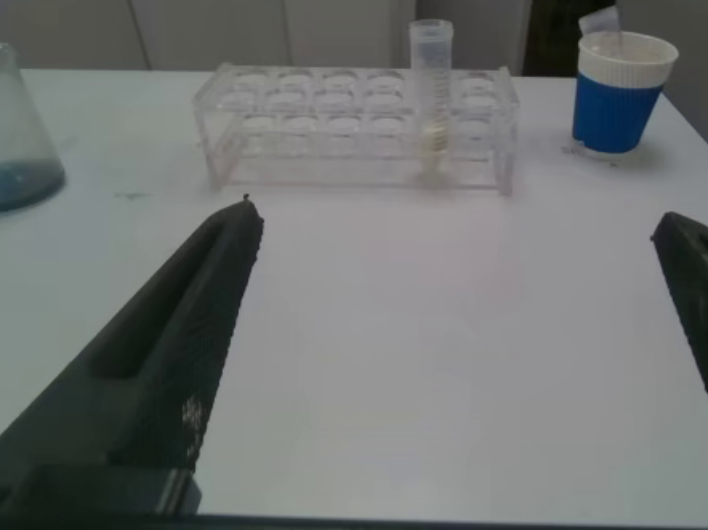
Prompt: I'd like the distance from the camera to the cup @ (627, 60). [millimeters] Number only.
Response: 435

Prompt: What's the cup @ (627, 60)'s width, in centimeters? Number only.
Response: 6

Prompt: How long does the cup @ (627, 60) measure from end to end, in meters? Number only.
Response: 0.10

